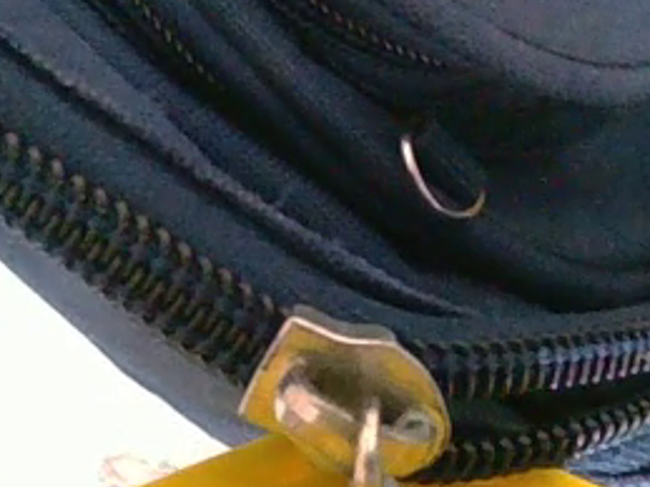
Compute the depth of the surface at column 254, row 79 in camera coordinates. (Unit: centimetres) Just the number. 9
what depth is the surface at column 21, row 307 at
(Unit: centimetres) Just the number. 17
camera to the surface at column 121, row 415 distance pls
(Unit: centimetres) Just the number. 18
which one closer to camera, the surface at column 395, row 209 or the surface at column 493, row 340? surface at column 493, row 340
